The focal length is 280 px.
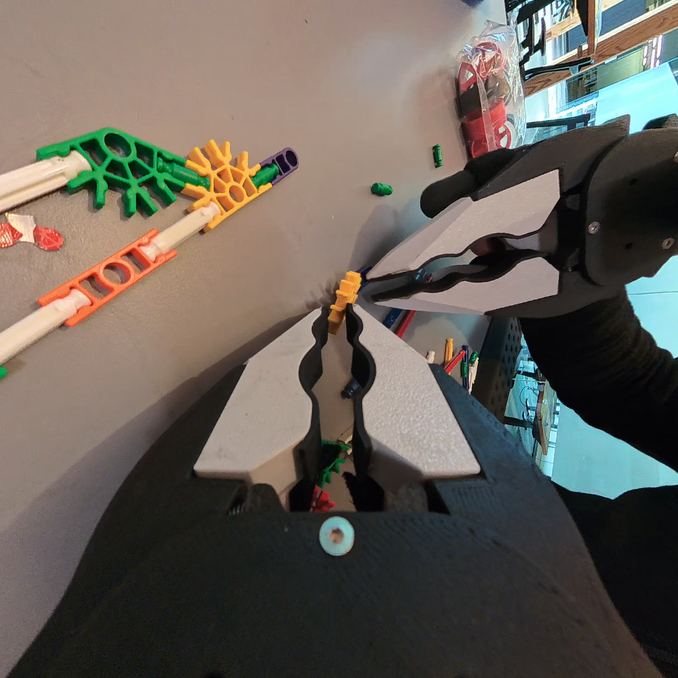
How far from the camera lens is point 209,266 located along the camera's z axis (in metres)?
0.11

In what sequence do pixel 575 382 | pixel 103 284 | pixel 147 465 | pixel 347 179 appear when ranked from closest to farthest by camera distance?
pixel 147 465 < pixel 103 284 < pixel 347 179 < pixel 575 382

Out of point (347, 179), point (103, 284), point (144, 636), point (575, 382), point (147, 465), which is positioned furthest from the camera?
point (575, 382)

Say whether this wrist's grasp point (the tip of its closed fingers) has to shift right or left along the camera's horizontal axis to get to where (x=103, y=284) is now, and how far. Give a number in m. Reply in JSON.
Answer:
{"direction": "left", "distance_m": 0.070}

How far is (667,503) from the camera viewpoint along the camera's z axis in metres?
0.28

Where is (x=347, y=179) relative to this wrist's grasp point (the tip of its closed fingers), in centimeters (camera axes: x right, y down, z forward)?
(0.5, -8.1, 2.1)

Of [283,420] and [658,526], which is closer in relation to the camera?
[283,420]

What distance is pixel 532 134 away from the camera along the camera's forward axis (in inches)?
99.56

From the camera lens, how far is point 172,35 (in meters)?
0.10

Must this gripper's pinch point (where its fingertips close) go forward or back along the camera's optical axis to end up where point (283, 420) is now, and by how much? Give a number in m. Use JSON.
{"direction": "back", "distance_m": 0.077}

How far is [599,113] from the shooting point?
13.208 feet

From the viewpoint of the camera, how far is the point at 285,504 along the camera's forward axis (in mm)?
136

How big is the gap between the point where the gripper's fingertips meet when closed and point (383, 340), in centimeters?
5.1

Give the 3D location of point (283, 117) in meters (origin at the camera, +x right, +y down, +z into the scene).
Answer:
(-0.027, -0.106, 0.136)

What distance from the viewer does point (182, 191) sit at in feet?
0.34

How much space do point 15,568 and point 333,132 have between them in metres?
0.21

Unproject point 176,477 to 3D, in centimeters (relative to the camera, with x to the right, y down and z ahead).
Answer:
(-3.6, 3.0, 6.2)

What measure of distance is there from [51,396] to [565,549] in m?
0.13

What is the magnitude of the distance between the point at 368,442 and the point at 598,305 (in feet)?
1.08

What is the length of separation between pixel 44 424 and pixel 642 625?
38.8 cm

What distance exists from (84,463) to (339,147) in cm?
18.6

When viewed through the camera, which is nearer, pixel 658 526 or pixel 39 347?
pixel 39 347

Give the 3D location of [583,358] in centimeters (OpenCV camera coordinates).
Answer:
(27.8, 2.2, 32.4)

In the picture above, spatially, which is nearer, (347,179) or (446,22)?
(347,179)

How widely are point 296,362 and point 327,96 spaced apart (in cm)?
15.5

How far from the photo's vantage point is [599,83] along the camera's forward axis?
4138 mm

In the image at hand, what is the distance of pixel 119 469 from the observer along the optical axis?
93 mm
